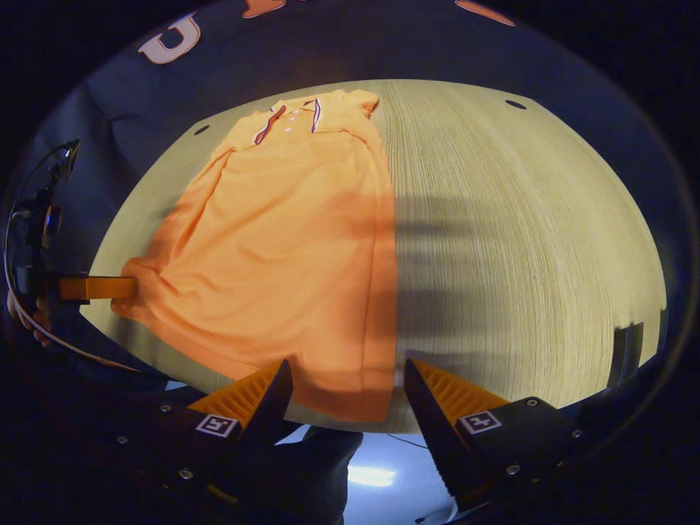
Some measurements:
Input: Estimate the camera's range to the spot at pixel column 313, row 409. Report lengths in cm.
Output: Its depth is about 13.9 centimetres.
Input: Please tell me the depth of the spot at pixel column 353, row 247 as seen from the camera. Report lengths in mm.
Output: 191 millimetres or so.
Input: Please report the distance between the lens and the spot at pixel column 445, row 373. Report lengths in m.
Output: Its depth is about 0.114 metres.
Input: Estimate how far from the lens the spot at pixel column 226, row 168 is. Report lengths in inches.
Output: 11.4 inches, roughly.
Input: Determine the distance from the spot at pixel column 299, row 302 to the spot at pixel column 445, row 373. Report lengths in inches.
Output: Looks like 4.6 inches.
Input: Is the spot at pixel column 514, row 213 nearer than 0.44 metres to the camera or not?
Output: Yes.
